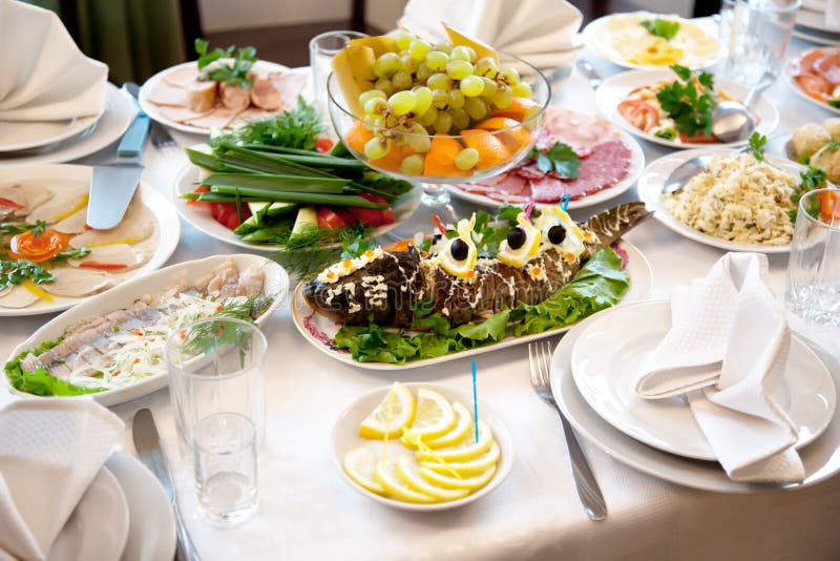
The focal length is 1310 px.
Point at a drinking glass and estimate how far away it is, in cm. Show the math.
Position in the image: (221, 411)
Endpoints: (212, 318), (229, 522)
Span in the image = sqrt((229 - 212)^2 + (522 - 318)^2) = 205 px
True span ≈ 16.0 cm
Depth = focal length * true span / span in the image = 1310 * 16.0 / 205 = 102.2 cm
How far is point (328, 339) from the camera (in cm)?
120.4
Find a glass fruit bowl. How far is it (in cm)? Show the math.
Position in the image: (461, 123)
Endpoints: (341, 140), (543, 121)
Span in the image = sqrt((543 - 341)^2 + (140 - 121)^2) = 203 px
True span ≈ 20.1 cm
Depth = focal length * true span / span in the image = 1310 * 20.1 / 203 = 129.7 cm
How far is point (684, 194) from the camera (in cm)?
143.6
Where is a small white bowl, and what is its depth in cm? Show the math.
Position in the image: (370, 403)
Endpoints: (334, 433), (512, 454)
Span in the image = sqrt((512 - 334)^2 + (454 - 433)^2) = 179 px
True span ≈ 14.7 cm
Depth = focal length * true span / span in the image = 1310 * 14.7 / 179 = 107.6 cm
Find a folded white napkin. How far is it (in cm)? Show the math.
Position in the image: (731, 369)
Endpoints: (712, 268), (756, 480)
Span in the image = sqrt((756 - 712)^2 + (480 - 268)^2) = 217 px
True span ≈ 18.2 cm
Depth = focal length * true span / span in the image = 1310 * 18.2 / 217 = 109.9 cm
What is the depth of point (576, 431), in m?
1.116
